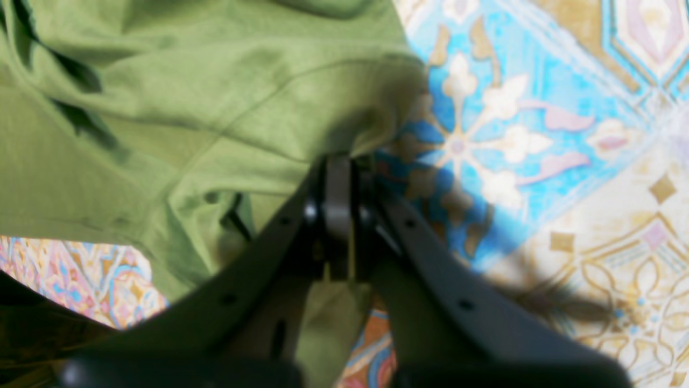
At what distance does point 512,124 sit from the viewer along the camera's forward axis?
107mm

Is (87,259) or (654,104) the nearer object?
(654,104)

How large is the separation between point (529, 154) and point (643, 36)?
0.045 m

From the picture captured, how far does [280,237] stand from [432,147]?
0.074 metres

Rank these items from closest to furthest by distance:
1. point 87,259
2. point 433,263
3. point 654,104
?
point 433,263 < point 654,104 < point 87,259

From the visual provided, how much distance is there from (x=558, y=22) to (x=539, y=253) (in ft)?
0.264

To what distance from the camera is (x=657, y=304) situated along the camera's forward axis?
100 mm

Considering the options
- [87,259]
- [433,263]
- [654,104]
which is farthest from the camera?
[87,259]

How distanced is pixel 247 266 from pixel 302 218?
22mm

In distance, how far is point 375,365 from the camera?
15.3cm

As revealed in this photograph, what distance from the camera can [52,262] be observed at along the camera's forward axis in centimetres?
28.2

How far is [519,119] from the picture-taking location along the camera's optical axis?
0.347 feet

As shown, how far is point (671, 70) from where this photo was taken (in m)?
0.087

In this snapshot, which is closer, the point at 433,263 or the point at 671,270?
the point at 433,263

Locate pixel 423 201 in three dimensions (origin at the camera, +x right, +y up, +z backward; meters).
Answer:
(0.034, -0.003, -0.126)

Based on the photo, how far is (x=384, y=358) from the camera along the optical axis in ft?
0.483

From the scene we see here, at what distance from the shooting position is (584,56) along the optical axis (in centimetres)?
9.5

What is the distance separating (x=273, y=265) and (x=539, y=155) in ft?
0.326

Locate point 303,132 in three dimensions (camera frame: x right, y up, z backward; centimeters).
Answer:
(-1.5, 2.3, -10.7)

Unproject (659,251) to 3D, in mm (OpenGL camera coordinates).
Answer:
(106, -19, -97)

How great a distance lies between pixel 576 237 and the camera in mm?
106

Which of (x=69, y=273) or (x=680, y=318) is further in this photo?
(x=69, y=273)
